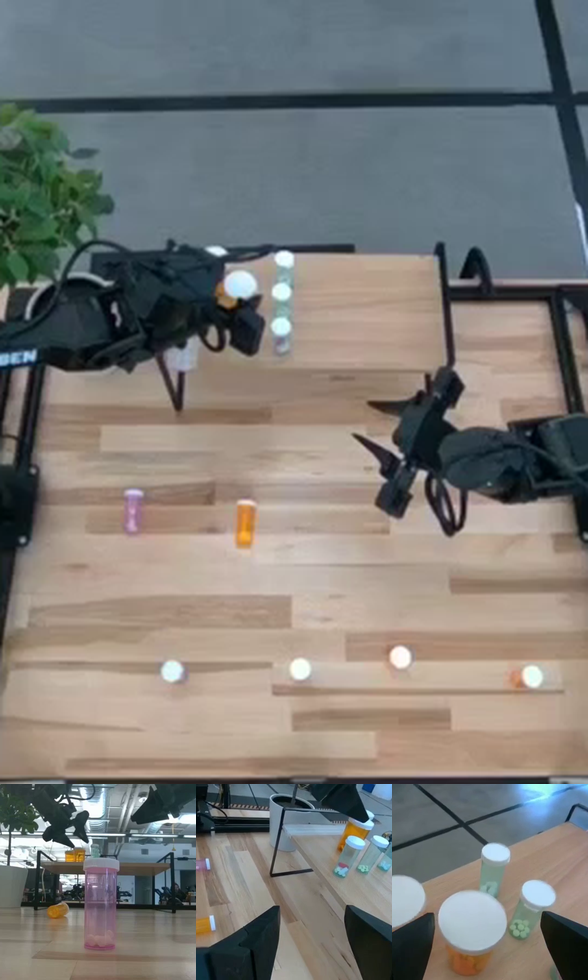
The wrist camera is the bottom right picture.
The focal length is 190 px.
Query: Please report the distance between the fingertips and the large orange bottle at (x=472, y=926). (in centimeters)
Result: 1.2
